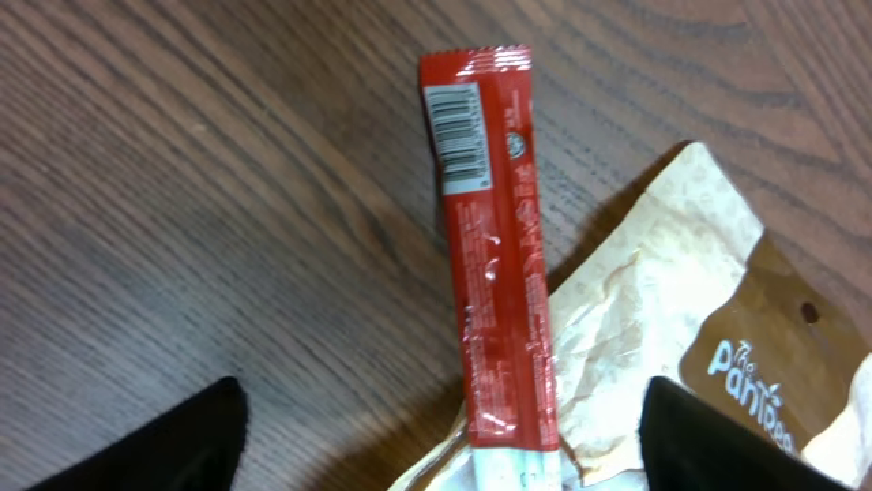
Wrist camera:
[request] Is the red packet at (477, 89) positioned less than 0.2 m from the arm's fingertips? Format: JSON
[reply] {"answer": true}
